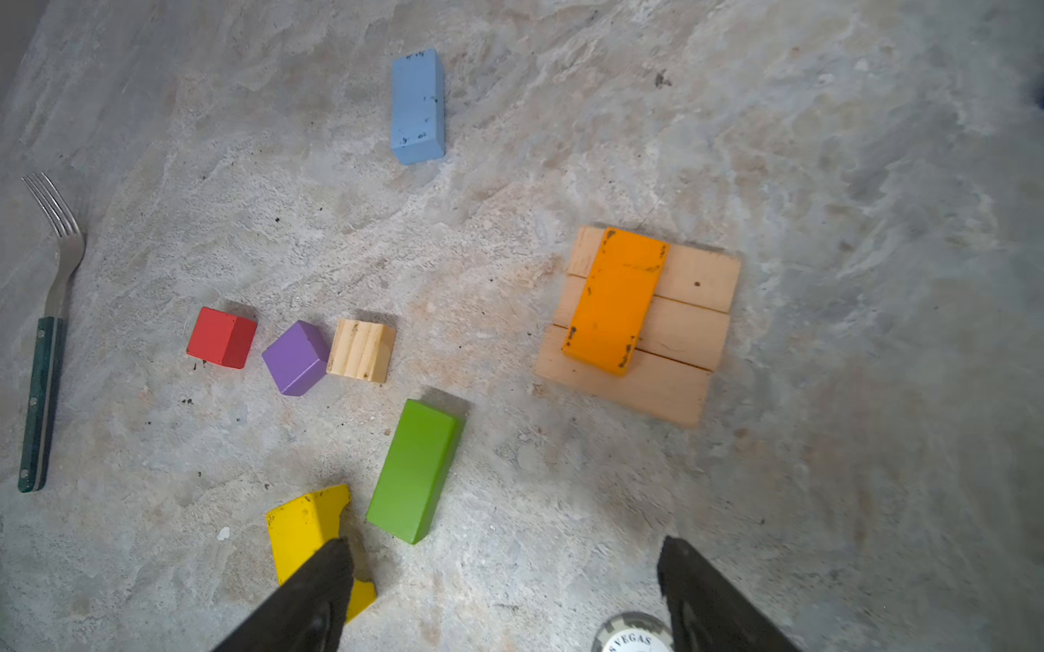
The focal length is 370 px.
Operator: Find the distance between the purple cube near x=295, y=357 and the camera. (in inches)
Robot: 8.2 inches
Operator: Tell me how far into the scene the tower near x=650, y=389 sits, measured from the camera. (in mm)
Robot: 165 millimeters
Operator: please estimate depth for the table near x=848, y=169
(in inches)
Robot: 6.9 inches
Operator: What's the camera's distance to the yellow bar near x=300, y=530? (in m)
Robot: 0.176 meters
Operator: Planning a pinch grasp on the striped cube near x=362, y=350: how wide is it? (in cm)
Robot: 3.2 centimeters
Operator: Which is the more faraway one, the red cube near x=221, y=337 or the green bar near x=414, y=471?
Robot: the red cube
